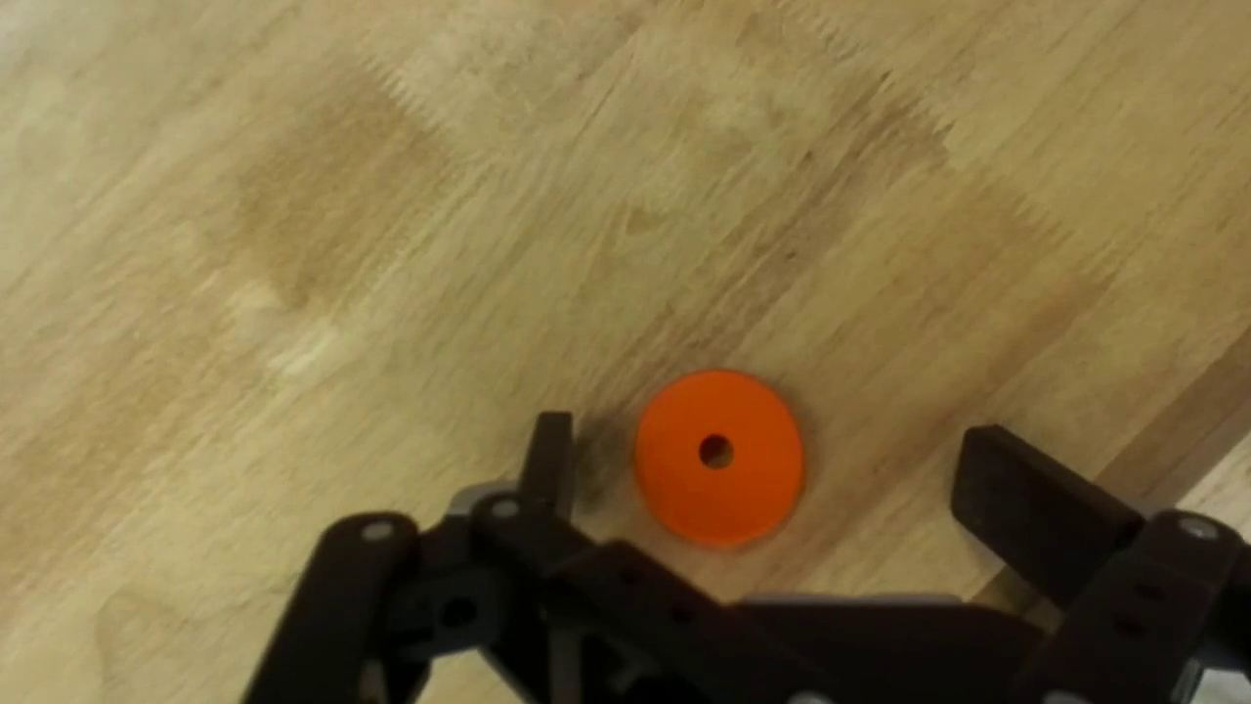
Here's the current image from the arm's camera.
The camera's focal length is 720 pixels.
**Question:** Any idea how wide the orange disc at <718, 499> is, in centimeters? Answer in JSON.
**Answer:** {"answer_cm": 3.6}

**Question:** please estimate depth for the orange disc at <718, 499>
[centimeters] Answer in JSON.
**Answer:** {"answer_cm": 15.3}

